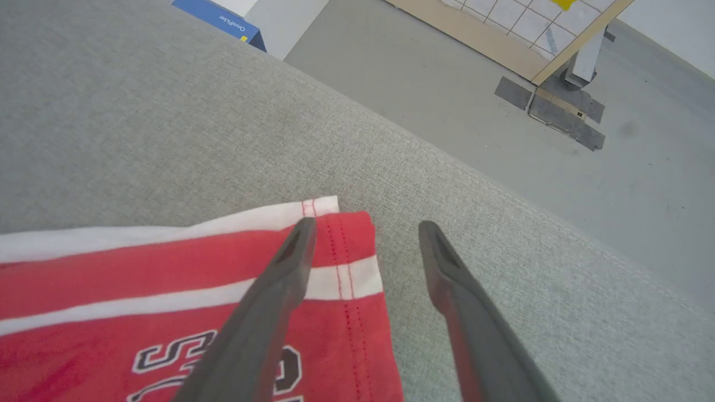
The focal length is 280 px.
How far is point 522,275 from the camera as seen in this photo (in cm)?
14.9

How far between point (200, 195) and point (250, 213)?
0.028 m

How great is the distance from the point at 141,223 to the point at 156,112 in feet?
0.201

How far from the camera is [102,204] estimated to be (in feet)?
0.447

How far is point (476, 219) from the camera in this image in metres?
0.152

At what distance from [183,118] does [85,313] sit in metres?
0.101

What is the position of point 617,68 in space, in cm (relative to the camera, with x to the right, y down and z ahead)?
(68.9, -35.0, 71.5)

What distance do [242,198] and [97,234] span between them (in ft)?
0.224

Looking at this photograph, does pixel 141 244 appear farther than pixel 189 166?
No

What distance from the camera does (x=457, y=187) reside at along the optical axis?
0.155m

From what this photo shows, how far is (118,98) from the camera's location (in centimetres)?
15.0

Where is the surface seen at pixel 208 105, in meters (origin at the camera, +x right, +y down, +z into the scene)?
(-0.082, -0.053, 0.154)

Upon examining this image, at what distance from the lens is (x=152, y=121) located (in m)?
0.149

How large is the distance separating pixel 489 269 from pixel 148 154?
19.0 centimetres

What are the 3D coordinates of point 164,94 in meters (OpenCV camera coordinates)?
(-0.106, -0.059, 0.153)

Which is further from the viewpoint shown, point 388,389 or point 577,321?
point 577,321

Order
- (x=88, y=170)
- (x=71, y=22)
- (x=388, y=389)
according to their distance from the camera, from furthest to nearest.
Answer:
1. (x=71, y=22)
2. (x=88, y=170)
3. (x=388, y=389)

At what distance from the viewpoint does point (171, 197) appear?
14.1 cm

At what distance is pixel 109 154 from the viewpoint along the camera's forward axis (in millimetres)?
142

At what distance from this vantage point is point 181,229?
0.446ft

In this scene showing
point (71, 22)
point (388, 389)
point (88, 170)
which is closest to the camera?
point (388, 389)

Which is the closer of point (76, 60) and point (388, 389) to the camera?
point (388, 389)

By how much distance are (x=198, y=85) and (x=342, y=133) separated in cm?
8.5
